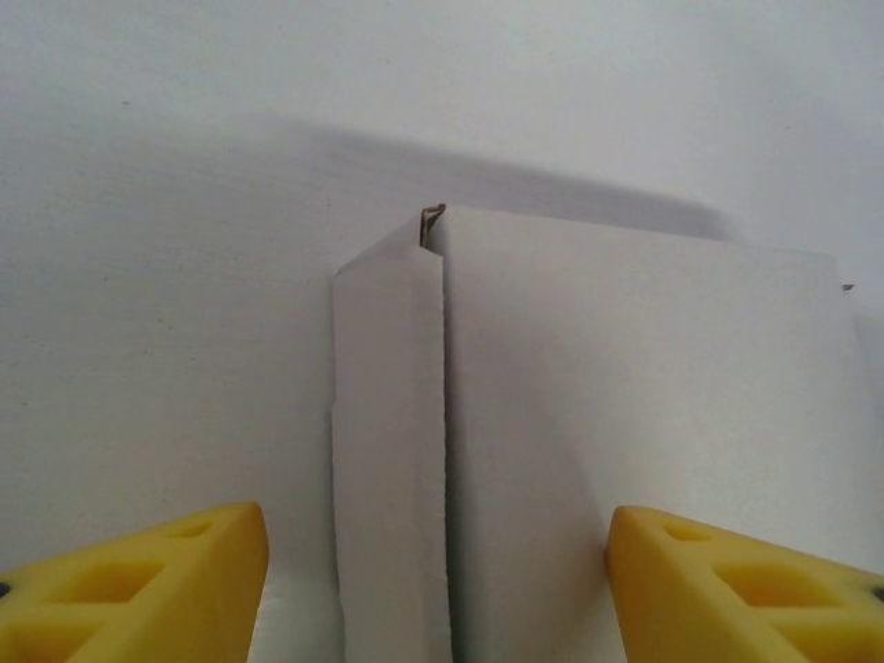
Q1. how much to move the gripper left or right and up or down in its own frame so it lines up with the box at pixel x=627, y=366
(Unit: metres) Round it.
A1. right: 0.03 m, up: 0.02 m

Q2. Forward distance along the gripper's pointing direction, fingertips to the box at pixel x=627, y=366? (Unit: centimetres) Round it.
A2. 2 cm

